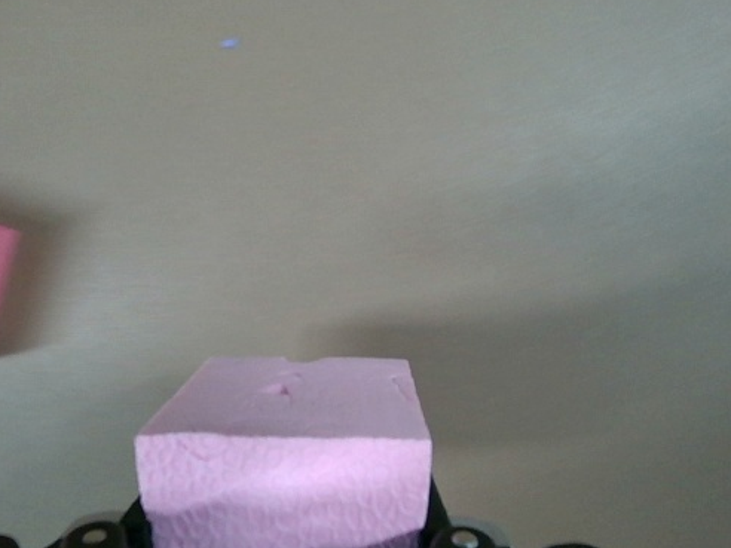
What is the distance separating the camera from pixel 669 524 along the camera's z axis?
0.253m

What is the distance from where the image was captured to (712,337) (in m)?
0.253

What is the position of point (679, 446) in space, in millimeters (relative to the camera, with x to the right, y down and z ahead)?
(135, 74, 253)

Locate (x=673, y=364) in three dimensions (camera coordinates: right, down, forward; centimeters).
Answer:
(13.2, 3.9, 25.2)

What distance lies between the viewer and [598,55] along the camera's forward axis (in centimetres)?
24.8

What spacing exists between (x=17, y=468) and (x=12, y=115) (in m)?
0.152

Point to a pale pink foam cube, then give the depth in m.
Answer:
[284, 493], 0.115 m

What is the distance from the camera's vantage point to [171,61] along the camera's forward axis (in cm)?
23.9

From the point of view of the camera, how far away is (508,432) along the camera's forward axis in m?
0.249

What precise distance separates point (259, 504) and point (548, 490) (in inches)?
6.90

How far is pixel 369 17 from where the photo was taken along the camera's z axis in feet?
0.796

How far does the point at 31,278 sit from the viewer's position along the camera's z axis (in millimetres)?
238

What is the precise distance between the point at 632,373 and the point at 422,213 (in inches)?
4.46

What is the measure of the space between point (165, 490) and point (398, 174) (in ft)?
0.542

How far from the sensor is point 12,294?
238mm
